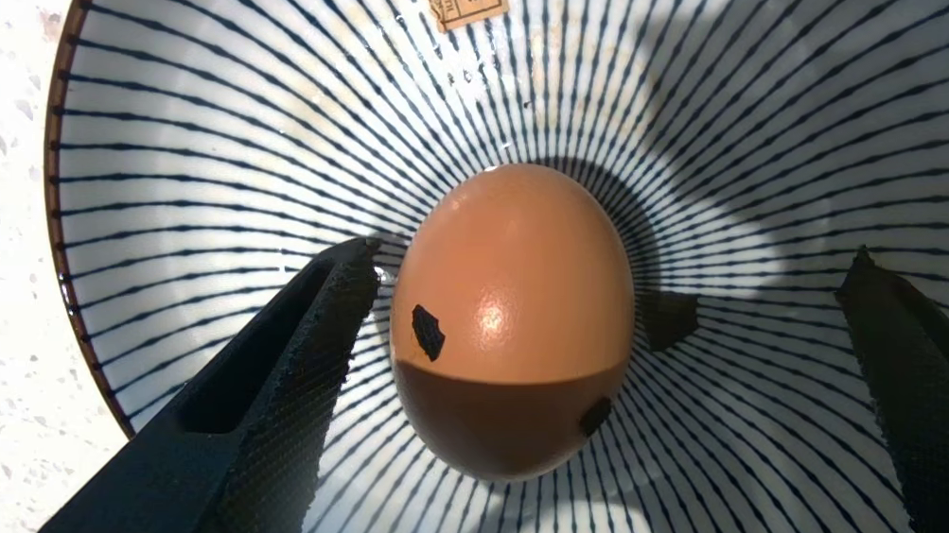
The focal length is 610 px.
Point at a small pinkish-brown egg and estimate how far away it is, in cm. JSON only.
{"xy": [514, 319], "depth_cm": 8.7}
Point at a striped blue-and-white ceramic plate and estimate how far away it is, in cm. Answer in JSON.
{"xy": [226, 101], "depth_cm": 11.1}
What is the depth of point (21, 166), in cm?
13.5
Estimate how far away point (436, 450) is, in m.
0.099
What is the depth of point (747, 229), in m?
0.123
